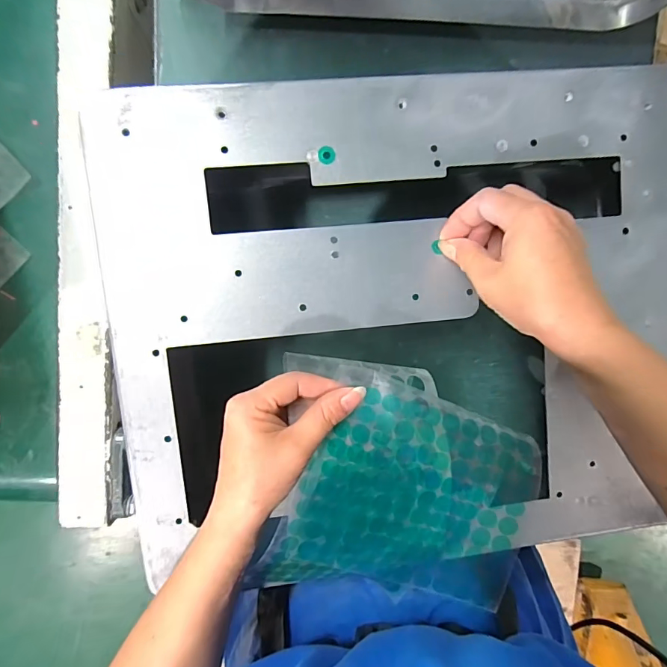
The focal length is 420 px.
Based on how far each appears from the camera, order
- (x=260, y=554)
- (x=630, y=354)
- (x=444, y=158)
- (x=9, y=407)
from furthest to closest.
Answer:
(x=9, y=407)
(x=444, y=158)
(x=260, y=554)
(x=630, y=354)

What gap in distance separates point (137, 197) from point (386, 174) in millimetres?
166

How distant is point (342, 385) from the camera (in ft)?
0.859

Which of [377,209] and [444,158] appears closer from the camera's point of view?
[444,158]

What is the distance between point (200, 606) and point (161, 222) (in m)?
0.236

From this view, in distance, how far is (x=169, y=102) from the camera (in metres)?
0.274

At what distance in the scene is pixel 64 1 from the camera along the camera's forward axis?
372 millimetres

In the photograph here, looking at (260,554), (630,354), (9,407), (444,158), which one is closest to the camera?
(630,354)

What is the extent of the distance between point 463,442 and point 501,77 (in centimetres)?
24.9

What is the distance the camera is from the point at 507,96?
294 mm

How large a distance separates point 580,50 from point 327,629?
0.578 meters

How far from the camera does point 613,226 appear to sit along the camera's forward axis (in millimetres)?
311

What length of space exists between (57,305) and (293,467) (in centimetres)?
29.8

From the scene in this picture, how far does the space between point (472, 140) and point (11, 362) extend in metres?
0.444

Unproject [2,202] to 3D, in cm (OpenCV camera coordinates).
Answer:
(-30.2, -12.0, 38.8)

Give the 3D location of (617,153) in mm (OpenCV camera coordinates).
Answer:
(204, -129, 305)

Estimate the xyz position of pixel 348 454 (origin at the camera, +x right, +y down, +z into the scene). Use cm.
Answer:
(1.0, 7.7, 27.0)

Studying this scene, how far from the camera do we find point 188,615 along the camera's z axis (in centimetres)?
24.3

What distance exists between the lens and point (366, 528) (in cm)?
27.6

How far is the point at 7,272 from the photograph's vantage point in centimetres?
39.3

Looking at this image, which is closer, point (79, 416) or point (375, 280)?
point (375, 280)

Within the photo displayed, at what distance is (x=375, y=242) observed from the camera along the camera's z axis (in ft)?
0.964

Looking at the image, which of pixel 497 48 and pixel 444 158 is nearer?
pixel 444 158
